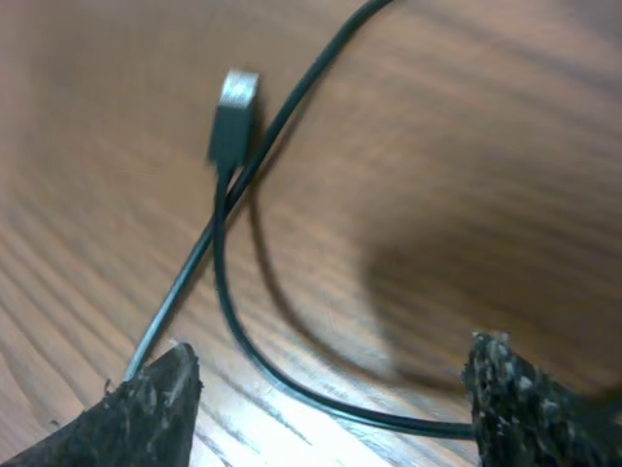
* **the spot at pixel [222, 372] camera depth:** 163 millimetres.
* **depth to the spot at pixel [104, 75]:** 212 millimetres.
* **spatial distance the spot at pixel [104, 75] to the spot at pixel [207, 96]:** 66 millimetres.
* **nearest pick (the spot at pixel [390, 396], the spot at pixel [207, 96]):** The spot at pixel [390, 396].
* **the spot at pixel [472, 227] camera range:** 141 millimetres.
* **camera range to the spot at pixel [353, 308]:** 150 millimetres.
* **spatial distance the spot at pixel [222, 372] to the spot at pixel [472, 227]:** 107 millimetres.
